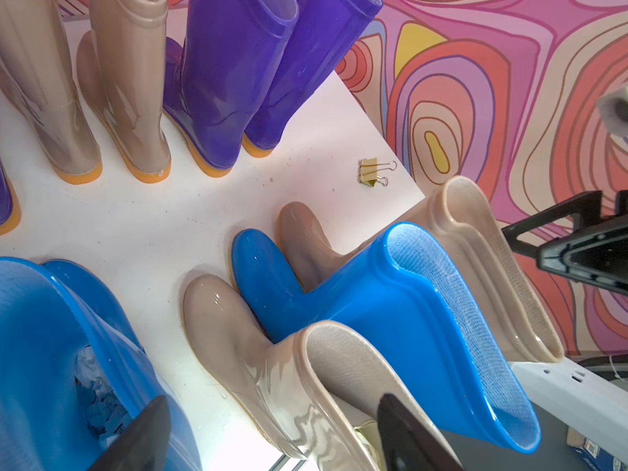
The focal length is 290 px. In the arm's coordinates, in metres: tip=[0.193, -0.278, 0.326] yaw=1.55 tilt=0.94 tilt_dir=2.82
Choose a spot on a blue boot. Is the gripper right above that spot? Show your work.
Blue boot: at (397, 294)
Spot straight below the gripper: (181, 392)
Gap right in the picture ~ 0.119 m
Gap up in the picture ~ 0.062 m
Picture right, in the arm's axes = (cos(yaw), sin(yaw)) = (cos(1.55), sin(1.55)) = (0.021, 1.000)
Picture up, in the arm's axes = (-sin(yaw), cos(yaw)) = (-1.000, 0.021)
Move = gap right * picture right + gap up * picture up = 0.119 * (0.021, 1.000) + 0.062 * (-1.000, 0.021) = (-0.060, 0.120) m
Target = tip + move = (0.193, -0.278) + (-0.060, 0.120) = (0.133, -0.158) m
Distance to move = sqrt((-0.060)**2 + 0.120**2) = 0.134 m
Lined up (within 0.02 m)? 0.134 >= 0.02, so no
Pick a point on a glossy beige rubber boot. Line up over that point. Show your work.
Glossy beige rubber boot: at (120, 57)
Spot straight below the gripper: (181, 392)
Gap right in the picture ~ -0.100 m
Gap up in the picture ~ 0.254 m
Picture right, in the arm's axes = (cos(yaw), sin(yaw)) = (cos(1.55), sin(1.55)) = (0.021, 1.000)
Picture up, in the arm's axes = (-sin(yaw), cos(yaw)) = (-1.000, 0.021)
Move = gap right * picture right + gap up * picture up = -0.100 * (0.021, 1.000) + 0.254 * (-1.000, 0.021) = (-0.256, -0.095) m
Target = tip + move = (0.193, -0.278) + (-0.256, -0.095) = (-0.063, -0.373) m
Distance to move = sqrt((-0.256)**2 + (-0.095)**2) = 0.273 m
Lined up already (within 0.02 m)? 0.273 >= 0.02, so no
